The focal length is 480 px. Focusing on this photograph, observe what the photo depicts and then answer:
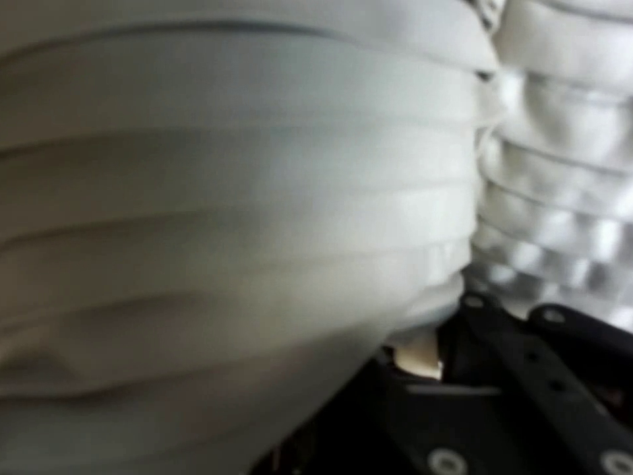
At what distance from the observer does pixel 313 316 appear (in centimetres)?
9.2

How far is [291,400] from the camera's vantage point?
92mm

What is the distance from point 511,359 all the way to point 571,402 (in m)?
0.015

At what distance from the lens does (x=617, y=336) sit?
0.369 feet

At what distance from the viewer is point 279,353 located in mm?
91

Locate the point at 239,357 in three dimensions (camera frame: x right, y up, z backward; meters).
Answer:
(-0.014, -0.022, -0.090)

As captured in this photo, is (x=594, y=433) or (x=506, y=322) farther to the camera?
(x=506, y=322)

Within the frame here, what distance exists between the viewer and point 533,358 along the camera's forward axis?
97mm

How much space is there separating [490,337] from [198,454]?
0.215ft

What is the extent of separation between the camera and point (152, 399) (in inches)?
3.44

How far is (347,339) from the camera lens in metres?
0.096

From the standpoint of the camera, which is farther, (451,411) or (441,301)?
(441,301)

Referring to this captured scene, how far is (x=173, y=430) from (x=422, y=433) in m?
0.041

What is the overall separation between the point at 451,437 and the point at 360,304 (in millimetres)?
31

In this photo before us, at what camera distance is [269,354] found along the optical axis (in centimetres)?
9.1

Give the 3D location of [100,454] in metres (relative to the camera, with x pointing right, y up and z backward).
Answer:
(-0.035, -0.035, -0.079)

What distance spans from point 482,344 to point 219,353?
6.0cm

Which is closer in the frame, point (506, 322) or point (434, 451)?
point (434, 451)

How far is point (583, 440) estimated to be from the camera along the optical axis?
2.88 inches

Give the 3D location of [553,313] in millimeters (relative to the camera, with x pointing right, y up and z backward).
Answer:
(60, -19, -122)

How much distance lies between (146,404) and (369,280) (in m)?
0.048
